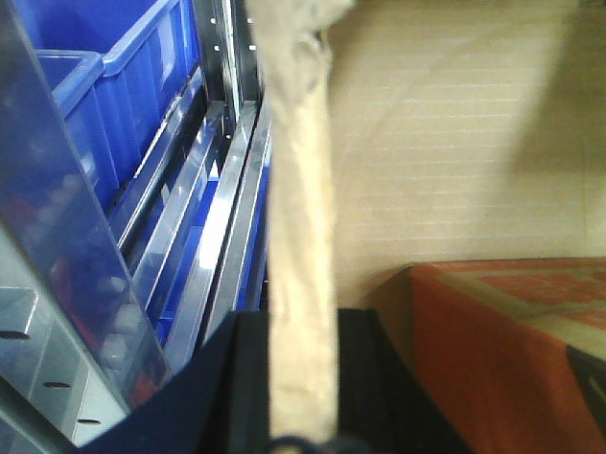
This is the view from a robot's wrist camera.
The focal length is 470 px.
Query: Roughly how far is point 114,159 from the orange-red carton at 515,332 in the actual scene?
Result: 56.1 centimeters
Query: Give the depth of the orange-red carton at 515,332 relative to the camera.
Result: 15.5 centimeters
Query: depth from camera for point 114,159
Result: 60.7 centimeters
Query: At what distance from the camera does point 298,101 appear?
Result: 7.0 centimeters
Query: What's the as-the-crow-flies distance from point 280,196 to point 175,17?
Result: 83.4 centimeters
